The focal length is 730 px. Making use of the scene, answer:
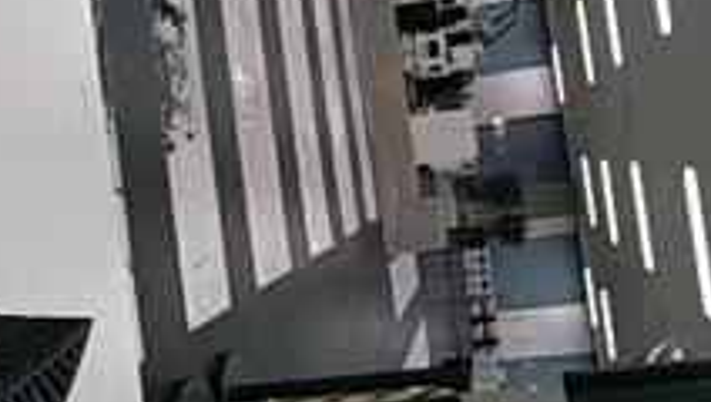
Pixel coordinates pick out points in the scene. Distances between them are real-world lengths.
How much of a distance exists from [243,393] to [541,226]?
1138.9 centimetres

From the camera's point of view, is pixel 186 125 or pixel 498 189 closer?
pixel 186 125

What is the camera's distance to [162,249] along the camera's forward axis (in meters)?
2.395

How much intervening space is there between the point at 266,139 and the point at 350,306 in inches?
70.18

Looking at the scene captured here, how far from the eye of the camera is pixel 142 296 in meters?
2.247

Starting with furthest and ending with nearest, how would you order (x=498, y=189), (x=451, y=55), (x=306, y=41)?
(x=498, y=189), (x=451, y=55), (x=306, y=41)

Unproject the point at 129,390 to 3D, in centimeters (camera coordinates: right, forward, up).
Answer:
(-20.1, 66.0, -16.7)

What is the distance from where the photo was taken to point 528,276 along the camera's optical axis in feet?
44.793

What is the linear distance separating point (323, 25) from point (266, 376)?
9.463 ft

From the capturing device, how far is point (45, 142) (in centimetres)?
57.0

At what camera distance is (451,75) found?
1006.7cm

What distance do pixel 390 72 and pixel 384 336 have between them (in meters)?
2.881

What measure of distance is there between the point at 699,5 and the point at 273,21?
10.612 feet

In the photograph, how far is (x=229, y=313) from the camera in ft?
9.512

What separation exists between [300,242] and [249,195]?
79.5 centimetres

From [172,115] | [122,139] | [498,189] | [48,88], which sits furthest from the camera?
[498,189]

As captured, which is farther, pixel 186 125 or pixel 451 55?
pixel 451 55

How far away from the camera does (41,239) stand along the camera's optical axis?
553mm

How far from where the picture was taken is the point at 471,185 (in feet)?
44.708

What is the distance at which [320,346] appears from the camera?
4.139 m

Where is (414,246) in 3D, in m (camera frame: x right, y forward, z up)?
(0.537, 6.818, -0.404)

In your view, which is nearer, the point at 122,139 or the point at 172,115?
the point at 122,139

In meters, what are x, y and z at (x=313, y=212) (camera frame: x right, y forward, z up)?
(-0.251, 4.352, -0.061)
